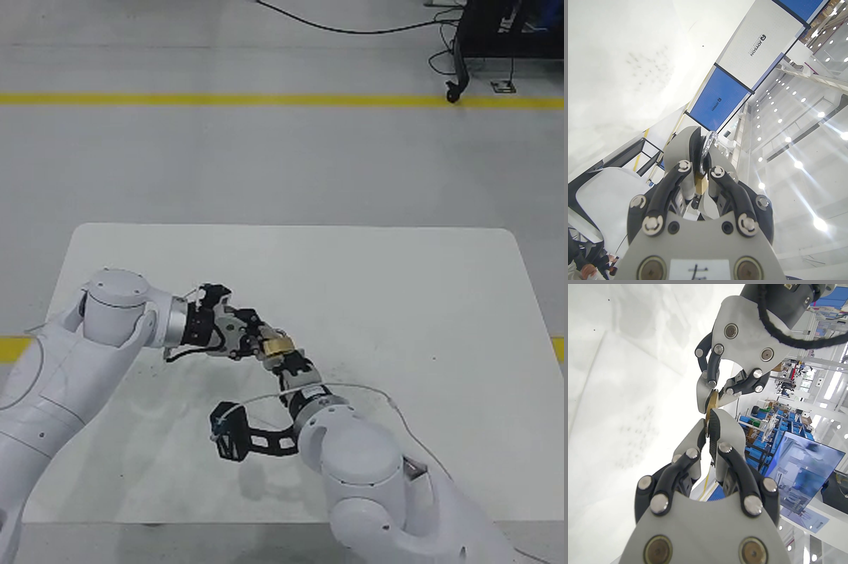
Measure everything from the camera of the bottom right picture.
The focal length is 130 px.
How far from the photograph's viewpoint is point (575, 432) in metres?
0.175

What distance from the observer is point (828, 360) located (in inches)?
81.35

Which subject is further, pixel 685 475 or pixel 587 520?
pixel 587 520

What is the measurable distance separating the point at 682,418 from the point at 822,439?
768.1 cm

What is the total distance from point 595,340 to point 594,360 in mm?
27

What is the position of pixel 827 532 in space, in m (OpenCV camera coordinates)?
(2.751, 2.511, 2.696)

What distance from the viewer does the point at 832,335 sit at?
2.071m

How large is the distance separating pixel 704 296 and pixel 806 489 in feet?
9.292

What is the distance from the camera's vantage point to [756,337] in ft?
0.362

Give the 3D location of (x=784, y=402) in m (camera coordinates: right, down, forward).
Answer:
(3.769, -1.072, 6.188)

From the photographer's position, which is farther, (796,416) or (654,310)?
(796,416)

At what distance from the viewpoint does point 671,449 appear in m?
0.389

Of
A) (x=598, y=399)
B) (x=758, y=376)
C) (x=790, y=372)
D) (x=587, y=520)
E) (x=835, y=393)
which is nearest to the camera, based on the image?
(x=758, y=376)

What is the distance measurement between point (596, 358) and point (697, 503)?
0.228 metres

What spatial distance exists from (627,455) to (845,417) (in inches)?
287.82

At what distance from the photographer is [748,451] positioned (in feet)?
9.403

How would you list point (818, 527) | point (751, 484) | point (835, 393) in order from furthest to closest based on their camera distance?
point (835, 393) → point (818, 527) → point (751, 484)

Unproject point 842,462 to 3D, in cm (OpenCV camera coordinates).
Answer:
(478.7, 136.8, 431.0)

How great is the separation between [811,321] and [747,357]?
324.7 cm

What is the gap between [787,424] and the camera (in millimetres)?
4916

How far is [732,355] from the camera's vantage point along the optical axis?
0.127 m

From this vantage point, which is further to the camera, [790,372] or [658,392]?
[790,372]

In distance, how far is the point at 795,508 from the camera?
7.709 feet
